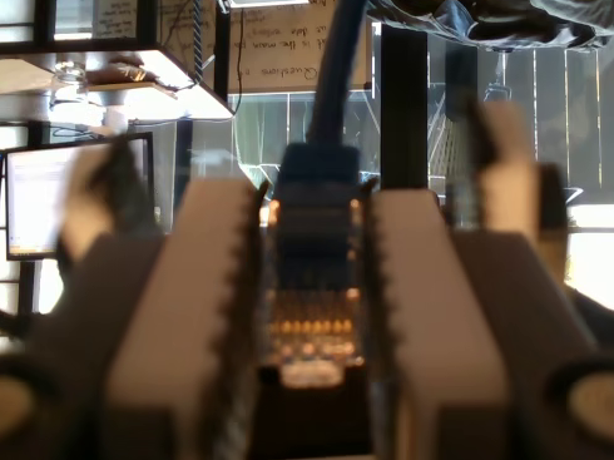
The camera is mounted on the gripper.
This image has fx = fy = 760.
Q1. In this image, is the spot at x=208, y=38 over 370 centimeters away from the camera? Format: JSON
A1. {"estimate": false}

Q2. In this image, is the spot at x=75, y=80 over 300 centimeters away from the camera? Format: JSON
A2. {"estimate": false}

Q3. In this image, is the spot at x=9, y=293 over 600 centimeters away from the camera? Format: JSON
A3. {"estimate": false}

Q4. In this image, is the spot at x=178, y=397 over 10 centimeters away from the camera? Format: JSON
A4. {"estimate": false}

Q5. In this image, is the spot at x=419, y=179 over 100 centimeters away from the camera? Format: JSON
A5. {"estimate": true}

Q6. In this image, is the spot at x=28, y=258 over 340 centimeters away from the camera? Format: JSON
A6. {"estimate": false}

